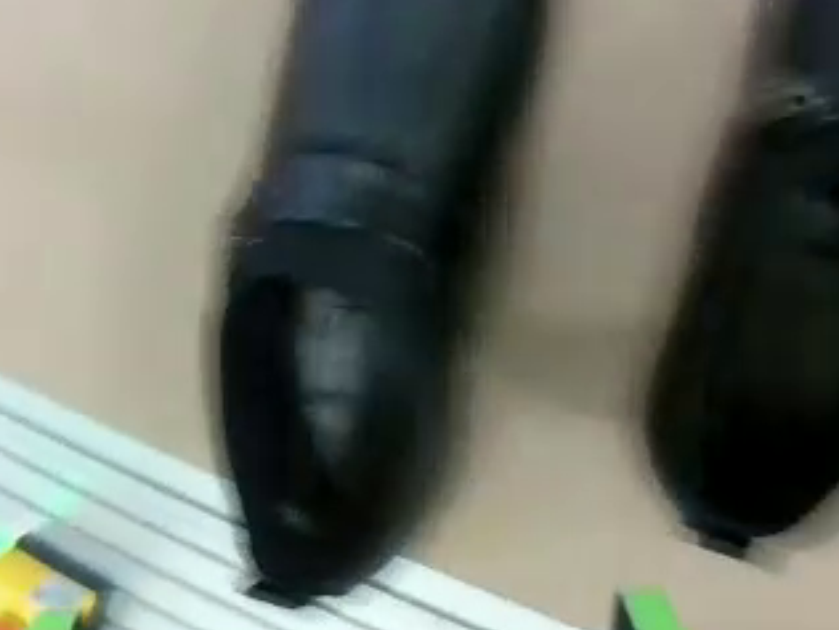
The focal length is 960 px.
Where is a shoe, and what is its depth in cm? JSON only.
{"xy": [410, 51], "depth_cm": 25.5}
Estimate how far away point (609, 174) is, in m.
0.304
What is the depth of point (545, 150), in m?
0.310
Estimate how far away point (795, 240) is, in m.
0.216
